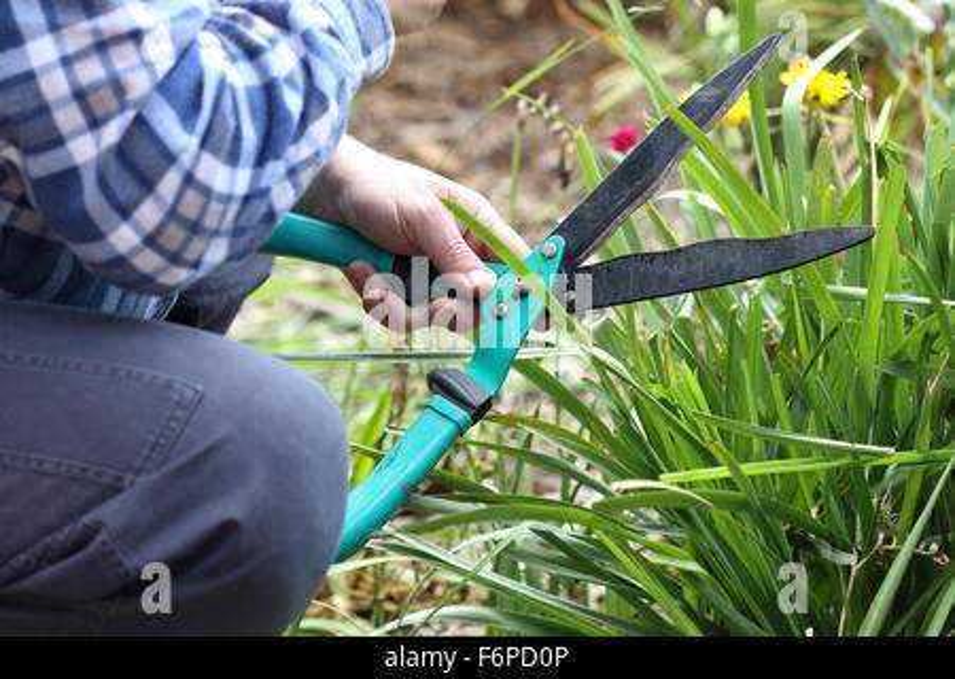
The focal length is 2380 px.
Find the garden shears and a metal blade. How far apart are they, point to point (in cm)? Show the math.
Garden shears: pixel (548, 266), depth ≈ 164.2 cm
Metal blade: pixel (703, 266), depth ≈ 162.0 cm
Offset in the image plane ≈ 10.5 cm
Depth offset = 164.2 - 162.0 = 2.2 cm
Total distance = √(offset in the image plane² + depth offset²) = √(10.5² + 2.2²) = 10.7 cm
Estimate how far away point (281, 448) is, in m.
1.455
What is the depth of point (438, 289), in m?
1.645
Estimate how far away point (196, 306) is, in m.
1.756
